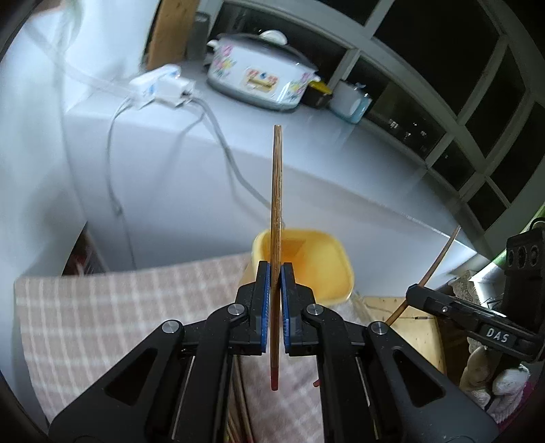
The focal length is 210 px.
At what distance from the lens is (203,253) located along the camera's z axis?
47.9 centimetres

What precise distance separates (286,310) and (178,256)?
488 millimetres

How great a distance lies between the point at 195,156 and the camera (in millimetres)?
295

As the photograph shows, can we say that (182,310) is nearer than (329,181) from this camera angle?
Yes

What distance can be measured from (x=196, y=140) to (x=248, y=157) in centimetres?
8.1

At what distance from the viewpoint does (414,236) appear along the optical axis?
1.508 feet

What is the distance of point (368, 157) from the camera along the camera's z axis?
536mm

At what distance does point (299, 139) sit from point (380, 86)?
0.839 meters

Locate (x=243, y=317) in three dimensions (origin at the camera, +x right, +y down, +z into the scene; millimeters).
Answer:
(-12, 40, 74)

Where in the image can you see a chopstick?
(276, 218)

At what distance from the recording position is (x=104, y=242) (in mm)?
457

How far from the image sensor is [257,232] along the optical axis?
43.0 cm

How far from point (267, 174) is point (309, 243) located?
0.419ft

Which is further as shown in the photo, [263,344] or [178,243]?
[178,243]

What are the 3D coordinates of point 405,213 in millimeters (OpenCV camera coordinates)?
(297, -6, 408)

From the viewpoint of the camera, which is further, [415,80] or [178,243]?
[415,80]

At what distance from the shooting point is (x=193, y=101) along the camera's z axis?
35.0 centimetres

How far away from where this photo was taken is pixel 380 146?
2.474 feet
